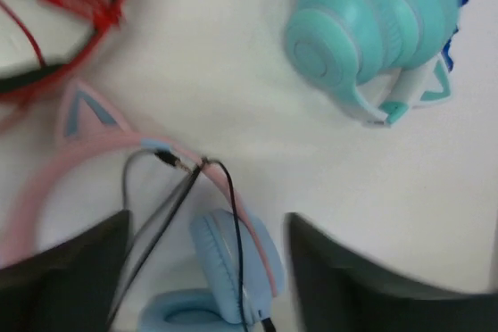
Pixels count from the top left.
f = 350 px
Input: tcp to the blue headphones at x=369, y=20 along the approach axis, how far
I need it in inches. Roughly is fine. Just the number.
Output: 6
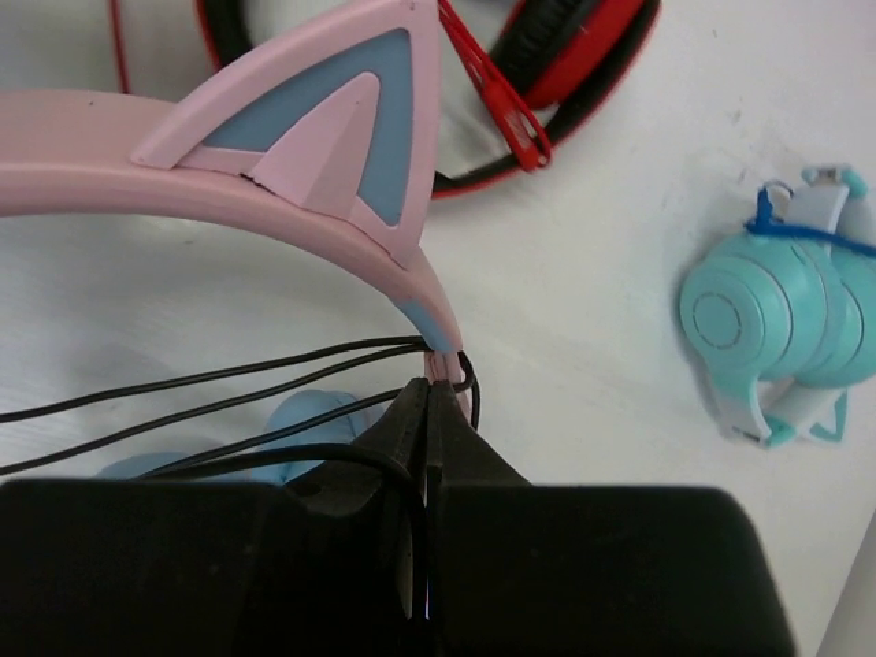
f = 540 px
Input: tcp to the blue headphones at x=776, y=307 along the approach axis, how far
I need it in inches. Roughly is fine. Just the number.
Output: 4
